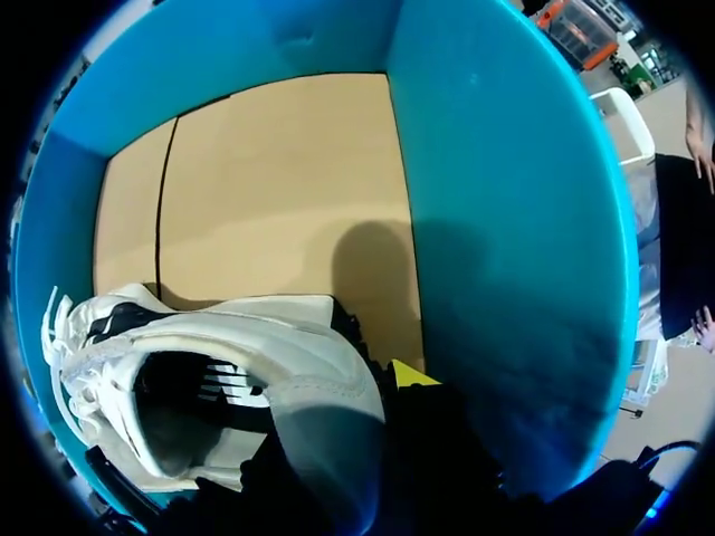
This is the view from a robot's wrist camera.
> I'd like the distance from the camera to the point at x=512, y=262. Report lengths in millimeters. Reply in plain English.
In this image, the depth of the point at x=512, y=262 is roughly 64mm.
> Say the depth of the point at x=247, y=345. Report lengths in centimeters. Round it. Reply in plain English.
The estimated depth of the point at x=247, y=345 from the camera is 7cm.
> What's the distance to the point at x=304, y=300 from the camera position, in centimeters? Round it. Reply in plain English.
The point at x=304, y=300 has a depth from the camera of 14cm.
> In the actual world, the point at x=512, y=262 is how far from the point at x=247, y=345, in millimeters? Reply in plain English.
From the point at x=512, y=262 to the point at x=247, y=345 it is 93mm.
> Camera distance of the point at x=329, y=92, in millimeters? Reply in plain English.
The point at x=329, y=92 has a depth from the camera of 150mm.
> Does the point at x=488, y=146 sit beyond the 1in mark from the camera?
yes
